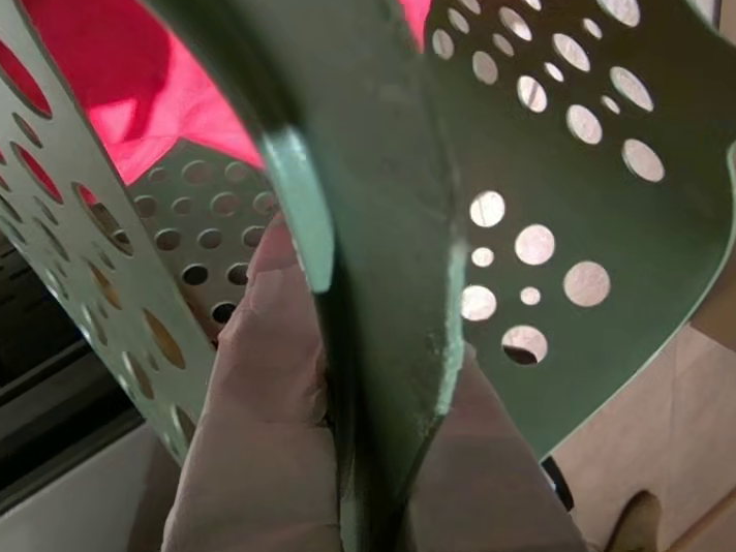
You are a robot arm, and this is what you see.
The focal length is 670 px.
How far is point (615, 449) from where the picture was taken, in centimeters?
127
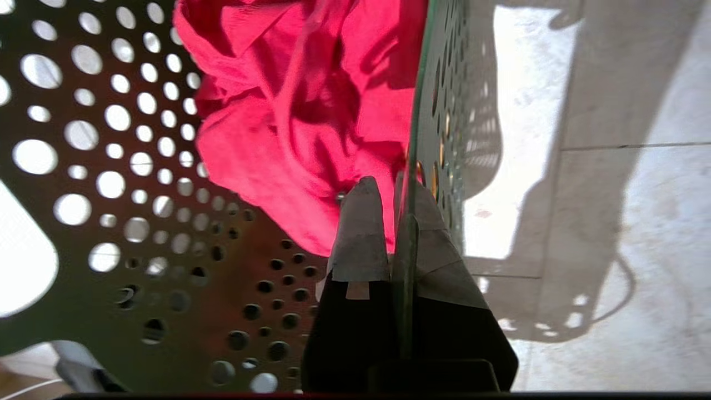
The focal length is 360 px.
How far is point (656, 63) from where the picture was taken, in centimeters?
33
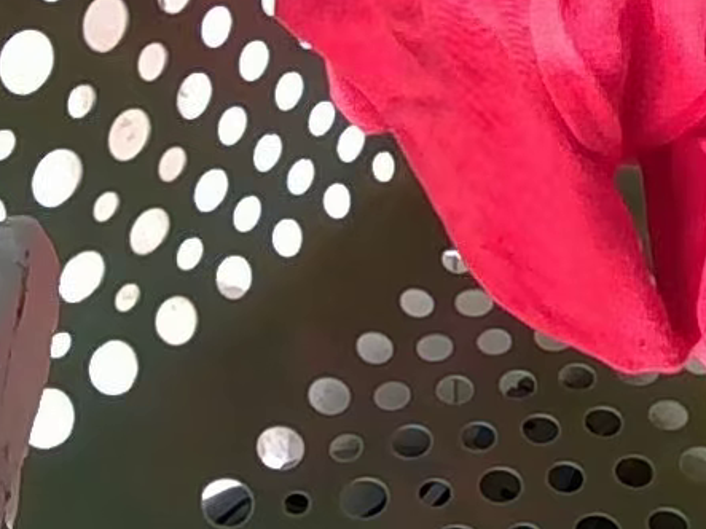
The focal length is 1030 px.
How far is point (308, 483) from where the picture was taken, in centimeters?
37
